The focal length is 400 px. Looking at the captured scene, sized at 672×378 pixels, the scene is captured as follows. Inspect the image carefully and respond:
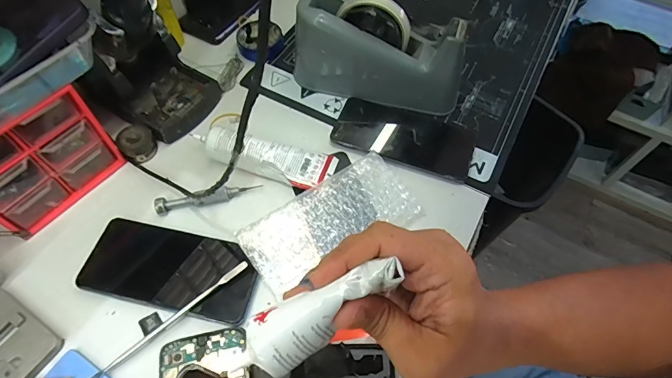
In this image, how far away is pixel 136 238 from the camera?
400mm

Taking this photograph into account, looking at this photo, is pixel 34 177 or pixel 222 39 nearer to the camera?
pixel 34 177

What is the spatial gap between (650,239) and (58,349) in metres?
1.541

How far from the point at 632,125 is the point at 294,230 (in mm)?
1194

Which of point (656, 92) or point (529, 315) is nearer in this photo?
point (529, 315)

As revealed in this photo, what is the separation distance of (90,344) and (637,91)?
4.330ft

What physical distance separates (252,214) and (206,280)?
0.333 metres

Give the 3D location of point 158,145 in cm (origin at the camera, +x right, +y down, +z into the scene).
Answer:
(-20.7, -5.1, 46.7)

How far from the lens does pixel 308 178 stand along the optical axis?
428mm

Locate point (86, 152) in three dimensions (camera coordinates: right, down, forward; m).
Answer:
(-0.256, -0.037, 0.410)

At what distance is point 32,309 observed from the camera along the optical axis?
14.32 inches

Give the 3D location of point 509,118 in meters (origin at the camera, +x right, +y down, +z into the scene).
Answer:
(0.214, -0.087, 0.497)

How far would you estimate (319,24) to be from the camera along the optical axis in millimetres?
449

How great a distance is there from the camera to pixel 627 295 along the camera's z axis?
31.8 cm

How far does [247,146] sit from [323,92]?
139 mm

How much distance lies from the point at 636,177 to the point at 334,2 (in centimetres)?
128.3

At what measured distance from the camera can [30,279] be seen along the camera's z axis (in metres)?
0.379

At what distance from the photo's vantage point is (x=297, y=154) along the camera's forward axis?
0.437 meters

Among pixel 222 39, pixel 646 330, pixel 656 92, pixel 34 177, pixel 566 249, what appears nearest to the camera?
pixel 646 330

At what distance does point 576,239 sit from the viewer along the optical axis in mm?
1307

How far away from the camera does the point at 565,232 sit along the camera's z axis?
1312mm

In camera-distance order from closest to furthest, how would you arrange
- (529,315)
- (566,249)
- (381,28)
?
(529,315)
(381,28)
(566,249)

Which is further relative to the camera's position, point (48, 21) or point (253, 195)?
point (253, 195)
